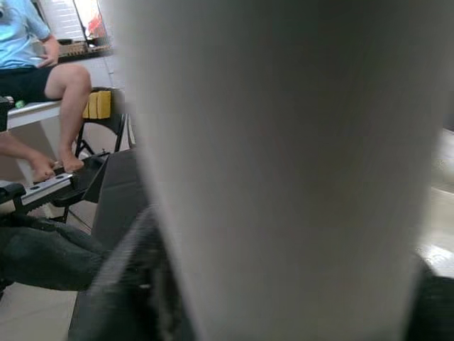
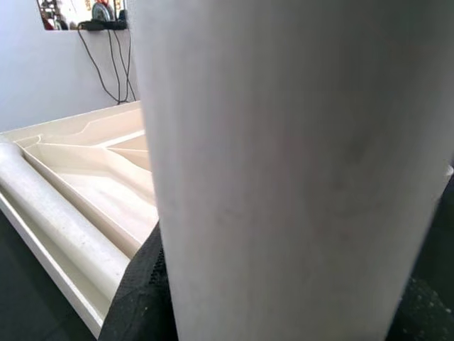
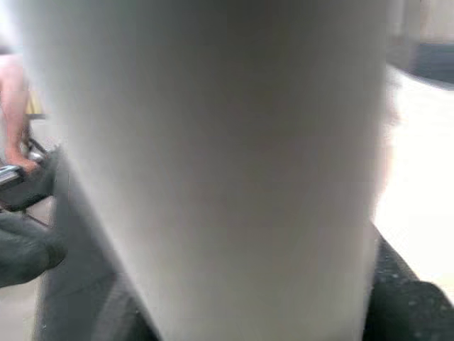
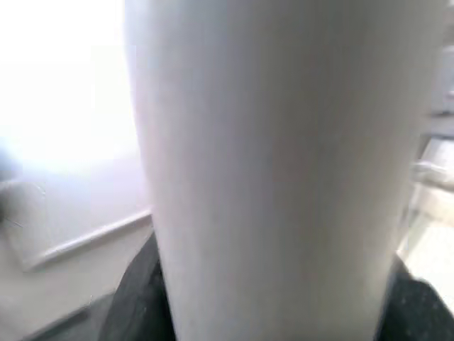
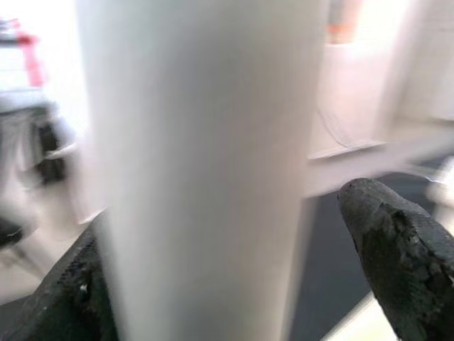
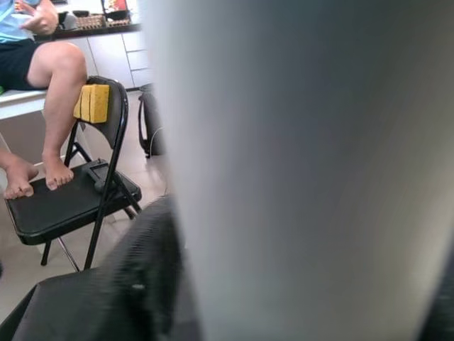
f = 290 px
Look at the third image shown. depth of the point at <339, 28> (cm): 3.4
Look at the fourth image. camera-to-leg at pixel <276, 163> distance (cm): 4.6
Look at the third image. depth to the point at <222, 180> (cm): 4.2
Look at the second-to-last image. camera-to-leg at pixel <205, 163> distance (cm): 4.8
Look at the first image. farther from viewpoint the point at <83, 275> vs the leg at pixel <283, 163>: point at <83, 275>
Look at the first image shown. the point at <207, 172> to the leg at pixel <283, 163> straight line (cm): 1.1
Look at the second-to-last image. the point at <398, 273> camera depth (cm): 6.6
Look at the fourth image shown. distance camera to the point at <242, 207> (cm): 5.0
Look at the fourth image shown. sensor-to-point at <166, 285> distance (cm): 6.4
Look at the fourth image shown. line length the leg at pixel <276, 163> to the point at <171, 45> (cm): 2.4
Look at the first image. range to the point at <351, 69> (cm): 3.3
